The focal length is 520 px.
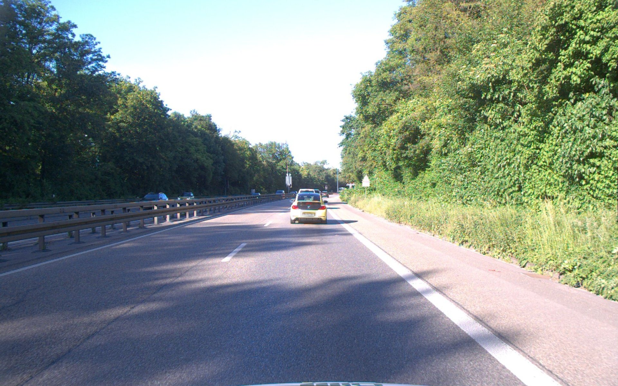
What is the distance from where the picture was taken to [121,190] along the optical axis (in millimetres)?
61792

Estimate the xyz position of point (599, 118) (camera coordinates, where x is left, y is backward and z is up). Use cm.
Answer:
(-762, -1386, 182)

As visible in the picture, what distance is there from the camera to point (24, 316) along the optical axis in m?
6.20

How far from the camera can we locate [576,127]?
14383 millimetres

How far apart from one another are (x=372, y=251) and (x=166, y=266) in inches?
221

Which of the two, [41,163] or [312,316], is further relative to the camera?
[41,163]

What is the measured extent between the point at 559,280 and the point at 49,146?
4767cm

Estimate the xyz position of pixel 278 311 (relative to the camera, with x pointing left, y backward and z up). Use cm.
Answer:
(46, -666, -149)

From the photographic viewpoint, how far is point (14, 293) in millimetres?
7428

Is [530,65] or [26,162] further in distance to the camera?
[26,162]

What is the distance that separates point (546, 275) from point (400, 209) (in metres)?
16.5

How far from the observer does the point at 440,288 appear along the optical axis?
8385mm

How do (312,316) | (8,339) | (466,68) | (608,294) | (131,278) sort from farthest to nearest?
(466,68)
(131,278)
(608,294)
(312,316)
(8,339)

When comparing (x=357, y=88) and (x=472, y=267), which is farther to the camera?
(x=357, y=88)

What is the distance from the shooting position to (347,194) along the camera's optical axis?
6881cm

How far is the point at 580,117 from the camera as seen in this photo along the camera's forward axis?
47.6 ft

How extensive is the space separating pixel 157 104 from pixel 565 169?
5945 centimetres

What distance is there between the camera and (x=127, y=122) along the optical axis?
204 ft

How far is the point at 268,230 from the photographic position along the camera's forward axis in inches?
790

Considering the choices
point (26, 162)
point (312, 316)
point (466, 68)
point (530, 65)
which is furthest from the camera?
point (26, 162)

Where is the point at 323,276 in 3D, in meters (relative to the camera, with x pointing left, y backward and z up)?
(-0.17, -9.33, -1.48)

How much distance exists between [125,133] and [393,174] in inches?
1426

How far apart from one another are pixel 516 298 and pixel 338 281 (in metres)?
2.84
